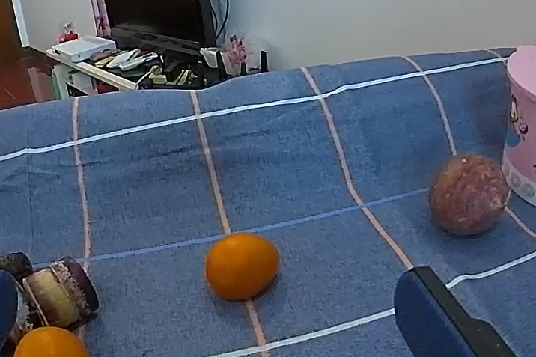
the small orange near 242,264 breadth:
37 millimetres
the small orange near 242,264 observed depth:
222 millimetres
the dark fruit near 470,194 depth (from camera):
224 millimetres
